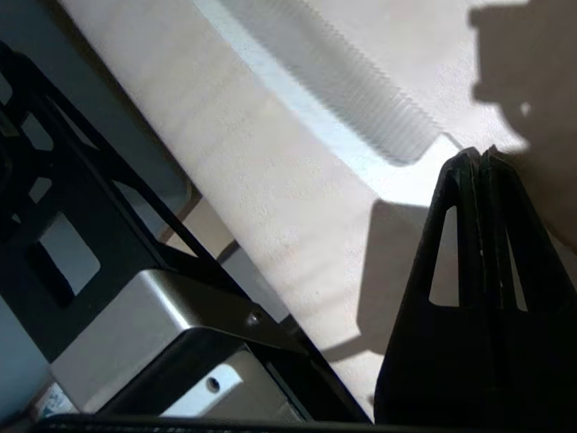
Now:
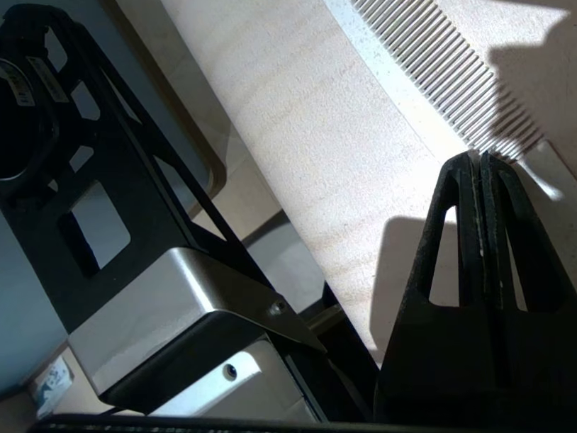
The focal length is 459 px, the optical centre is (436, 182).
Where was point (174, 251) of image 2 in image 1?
[144, 274]
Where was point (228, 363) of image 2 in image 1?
[210, 377]
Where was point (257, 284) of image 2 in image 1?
[232, 296]
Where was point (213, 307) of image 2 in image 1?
[189, 324]
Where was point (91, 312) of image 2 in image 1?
[69, 340]
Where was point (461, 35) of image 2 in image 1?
[368, 62]
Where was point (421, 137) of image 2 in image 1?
[346, 163]
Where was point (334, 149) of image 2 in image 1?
[267, 176]
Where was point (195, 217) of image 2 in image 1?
[163, 237]
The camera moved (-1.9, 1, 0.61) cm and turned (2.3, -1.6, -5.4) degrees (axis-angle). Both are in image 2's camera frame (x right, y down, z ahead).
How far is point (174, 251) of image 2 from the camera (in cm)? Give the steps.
Same point in image 1: (144, 274)
Lens distortion: small
Without the rotation = (144, 274) rotated by (-2.3, 1.6, 5.4) degrees = (151, 264)
Parallax in x = 151 − 174 = -23 px
Pixels from centre = 151 − 436 = -285 px
Depth = (focal length × move right − pixels from centre × move ahead) ÷ parallax = (459 × (-1.9) − (-285) × 0.61) ÷ (-23) = (-872.1 − (-173.85)) ÷ (-23) = -698.25 ÷ (-23) = 30.4 cm
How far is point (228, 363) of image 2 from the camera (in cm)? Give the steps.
Same point in image 1: (210, 377)
Lens distortion: small
Without the rotation = (210, 377) rotated by (-2.3, 1.6, 5.4) degrees = (204, 374)
Parallax in x = 204 − 228 = -24 px
Pixels from centre = 204 − 436 = -232 px
Depth = (focal length × move right − pixels from centre × move ahead) ÷ parallax = (459 × (-1.9) − (-232) × 0.61) ÷ (-24) = (-872.1 − (-141.52)) ÷ (-24) = -730.58 ÷ (-24) = 30.4 cm
